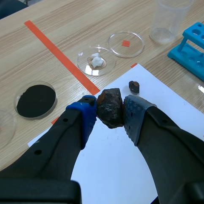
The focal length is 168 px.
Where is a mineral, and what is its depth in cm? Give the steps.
Pixel: (110, 106)
Edges: (109, 89), (110, 128)
Size in pixels = √((110 - 109)² + (128 - 89)²) = 39 px
Actual size ≈ 3.4 cm
Depth = focal length · actual size / size in pixels = 168 · 3.4 / 39 = 14.6 cm
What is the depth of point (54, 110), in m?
0.342
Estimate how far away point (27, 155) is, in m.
0.074
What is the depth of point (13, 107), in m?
0.349
